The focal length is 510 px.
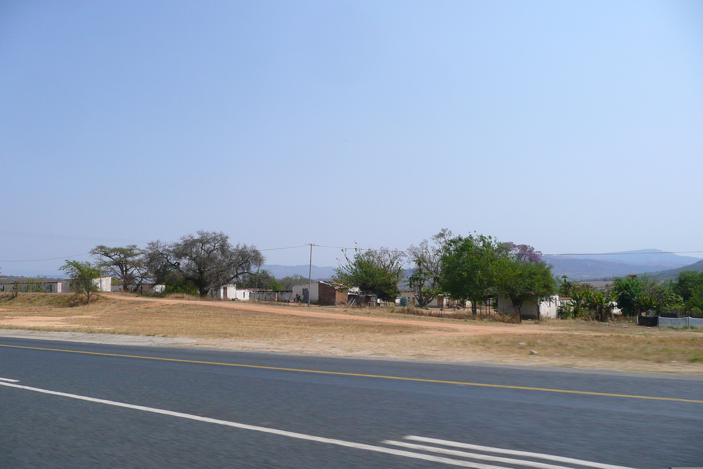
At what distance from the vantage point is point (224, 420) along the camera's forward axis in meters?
6.92

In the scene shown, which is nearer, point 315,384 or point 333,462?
point 333,462

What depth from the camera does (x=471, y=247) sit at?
51.7 meters

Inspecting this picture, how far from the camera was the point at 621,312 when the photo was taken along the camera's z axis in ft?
172

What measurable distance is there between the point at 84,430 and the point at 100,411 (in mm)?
1078

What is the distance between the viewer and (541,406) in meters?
7.70

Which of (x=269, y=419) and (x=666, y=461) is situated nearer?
(x=666, y=461)

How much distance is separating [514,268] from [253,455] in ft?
154

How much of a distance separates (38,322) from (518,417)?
121ft

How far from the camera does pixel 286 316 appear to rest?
40.4 metres

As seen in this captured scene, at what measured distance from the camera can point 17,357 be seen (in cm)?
1435

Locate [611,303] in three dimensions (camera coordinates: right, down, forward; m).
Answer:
(26.90, 7.17, 52.72)

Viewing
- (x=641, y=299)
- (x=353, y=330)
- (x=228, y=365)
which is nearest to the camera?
(x=228, y=365)

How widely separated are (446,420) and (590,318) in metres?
47.4

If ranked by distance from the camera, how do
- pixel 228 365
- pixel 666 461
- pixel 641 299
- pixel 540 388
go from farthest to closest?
pixel 641 299 → pixel 228 365 → pixel 540 388 → pixel 666 461

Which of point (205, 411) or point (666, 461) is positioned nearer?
point (666, 461)

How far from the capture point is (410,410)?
755 centimetres

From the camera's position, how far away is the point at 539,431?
248 inches

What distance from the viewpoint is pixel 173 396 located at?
8.62 m

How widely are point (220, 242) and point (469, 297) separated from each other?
33466 millimetres

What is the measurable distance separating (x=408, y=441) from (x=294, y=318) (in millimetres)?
34025

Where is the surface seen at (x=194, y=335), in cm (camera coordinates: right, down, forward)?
(-758, 487, 2459)

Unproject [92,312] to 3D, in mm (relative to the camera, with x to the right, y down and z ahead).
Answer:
(-22696, 6863, 44781)
